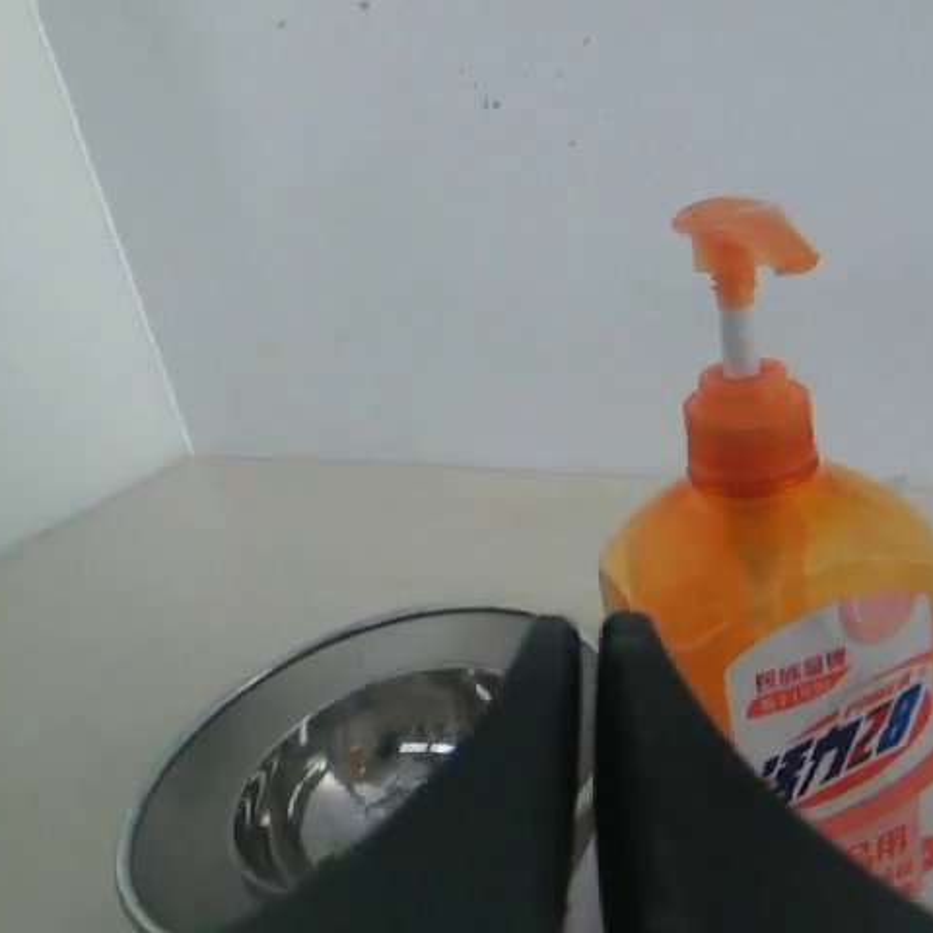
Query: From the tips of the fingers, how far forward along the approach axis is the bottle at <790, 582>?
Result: 4.7 inches or so.
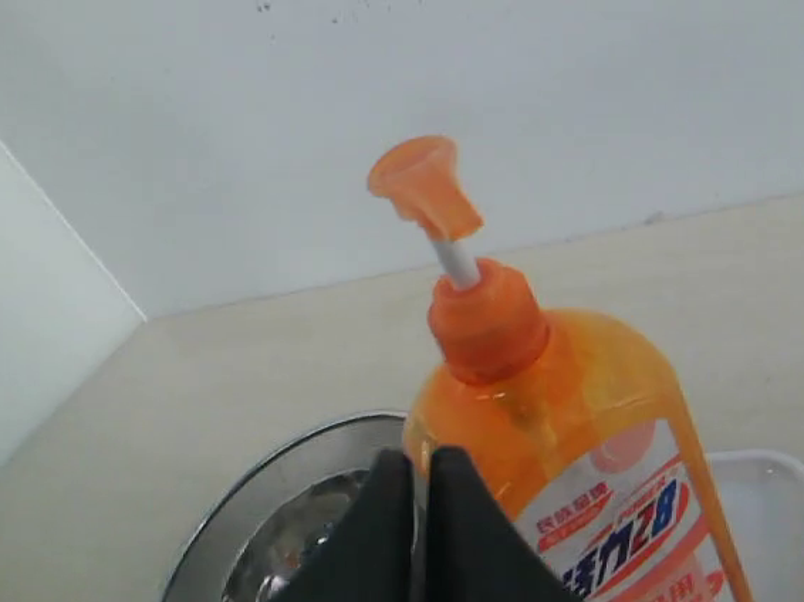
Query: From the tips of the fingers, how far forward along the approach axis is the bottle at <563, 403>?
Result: 3.7 inches or so.
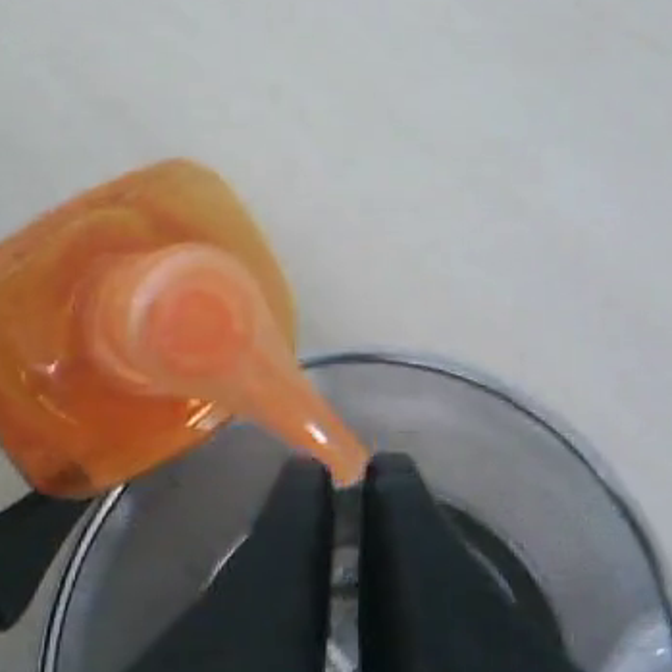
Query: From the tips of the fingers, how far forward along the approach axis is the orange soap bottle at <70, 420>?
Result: 4.5 inches or so.
